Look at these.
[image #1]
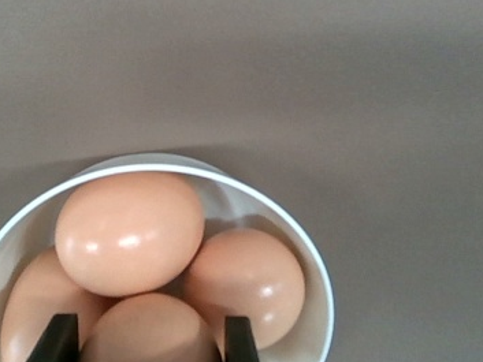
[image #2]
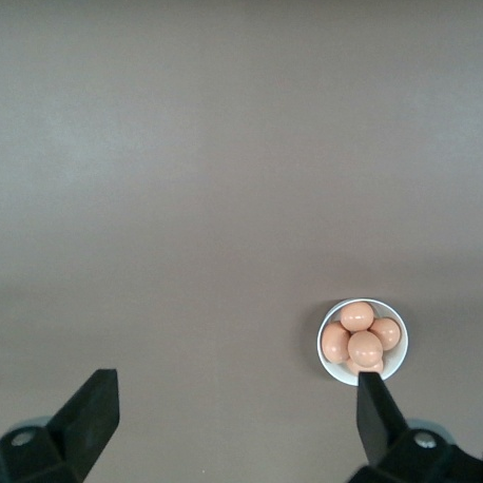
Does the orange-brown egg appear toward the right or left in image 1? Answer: left
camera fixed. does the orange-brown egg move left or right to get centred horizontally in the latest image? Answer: left
